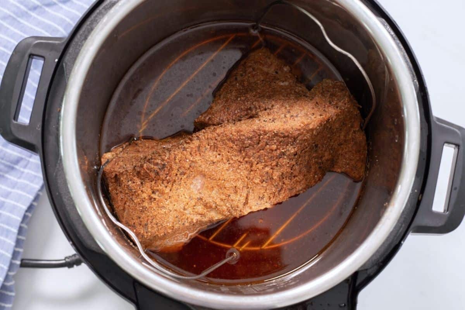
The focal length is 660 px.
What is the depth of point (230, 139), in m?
0.548
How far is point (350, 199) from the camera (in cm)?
58.6
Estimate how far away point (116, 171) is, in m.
0.545
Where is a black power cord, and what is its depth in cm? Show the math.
Location: (52, 262)
Endpoints: (19, 265), (81, 260)
Apparent size = sqrt((81 - 19)**2 + (265 - 260)**2) = 62 px
Real size ~ 5.8 cm
Distance from the camera = focal length * real size / apparent size = 660 * 5.8 / 62 = 61.7 cm
